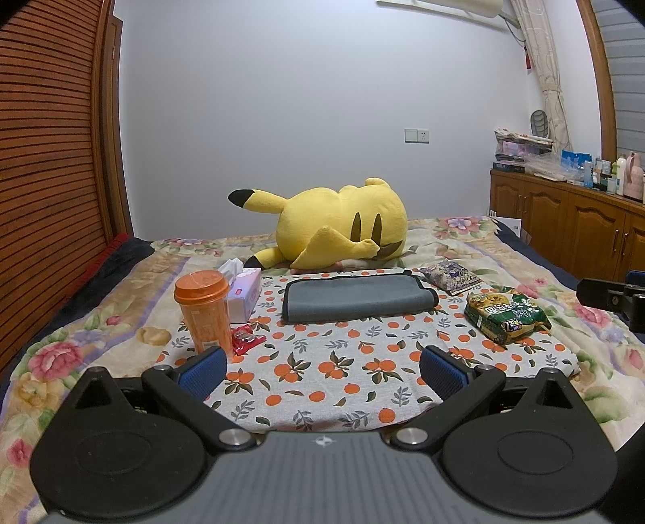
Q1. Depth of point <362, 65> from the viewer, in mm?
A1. 1546 mm

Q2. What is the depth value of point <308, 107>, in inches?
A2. 64.6 in

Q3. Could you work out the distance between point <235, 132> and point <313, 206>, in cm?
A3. 122.7 cm

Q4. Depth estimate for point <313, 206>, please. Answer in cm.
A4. 81.7 cm

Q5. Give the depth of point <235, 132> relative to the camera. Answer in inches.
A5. 65.3 in

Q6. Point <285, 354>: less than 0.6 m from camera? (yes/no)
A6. yes

